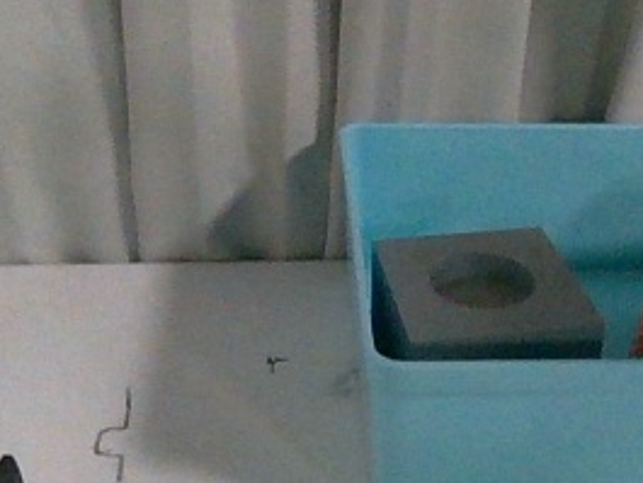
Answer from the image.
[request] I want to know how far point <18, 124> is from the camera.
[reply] Estimated at 570 mm.
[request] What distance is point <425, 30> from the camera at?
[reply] Somewhere near 541 mm.
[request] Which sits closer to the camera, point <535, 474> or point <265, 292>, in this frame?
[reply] Point <535, 474> is the nearer one.
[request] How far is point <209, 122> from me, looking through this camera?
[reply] Estimated at 574 mm.
